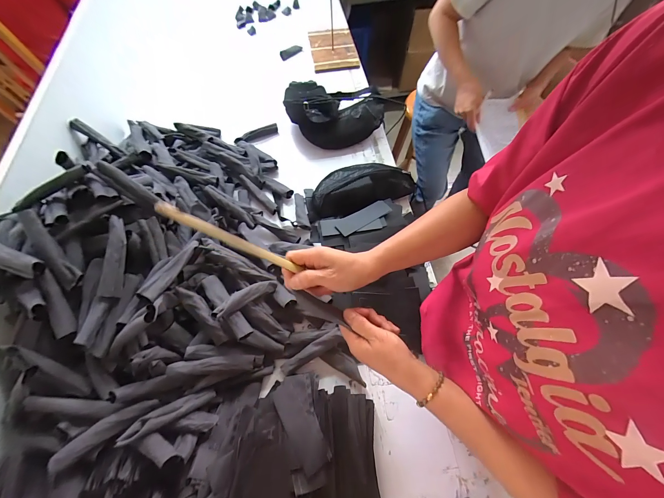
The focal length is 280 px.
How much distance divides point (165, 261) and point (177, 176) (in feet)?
0.80

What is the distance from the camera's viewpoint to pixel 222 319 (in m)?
0.55

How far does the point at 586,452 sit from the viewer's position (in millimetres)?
209

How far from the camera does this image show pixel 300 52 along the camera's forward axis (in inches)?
45.33

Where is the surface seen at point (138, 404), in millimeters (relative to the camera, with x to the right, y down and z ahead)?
(-333, 267, 480)

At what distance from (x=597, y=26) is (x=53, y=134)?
1.51 m

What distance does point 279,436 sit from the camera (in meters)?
0.50

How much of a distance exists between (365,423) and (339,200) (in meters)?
0.53

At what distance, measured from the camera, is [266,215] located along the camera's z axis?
76.8 cm

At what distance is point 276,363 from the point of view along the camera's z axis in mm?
611

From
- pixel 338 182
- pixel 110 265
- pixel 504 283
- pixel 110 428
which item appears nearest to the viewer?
pixel 504 283

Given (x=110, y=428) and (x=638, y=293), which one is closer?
(x=638, y=293)

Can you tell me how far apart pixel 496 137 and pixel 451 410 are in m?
0.89

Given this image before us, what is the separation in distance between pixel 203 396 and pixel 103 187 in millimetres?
445

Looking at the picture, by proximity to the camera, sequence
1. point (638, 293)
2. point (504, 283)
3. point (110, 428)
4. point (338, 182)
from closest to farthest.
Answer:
point (638, 293) → point (504, 283) → point (110, 428) → point (338, 182)

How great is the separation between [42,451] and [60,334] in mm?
179

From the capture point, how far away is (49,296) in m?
0.48

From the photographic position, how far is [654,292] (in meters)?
0.17

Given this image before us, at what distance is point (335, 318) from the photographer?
38.5 cm

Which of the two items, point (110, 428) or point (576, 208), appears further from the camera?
point (110, 428)

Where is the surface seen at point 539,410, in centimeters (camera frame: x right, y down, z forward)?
(17.7, 13.8, 23.8)

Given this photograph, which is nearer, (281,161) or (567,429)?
(567,429)

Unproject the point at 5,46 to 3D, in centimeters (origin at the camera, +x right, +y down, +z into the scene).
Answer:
(-124.0, -76.9, 105.8)
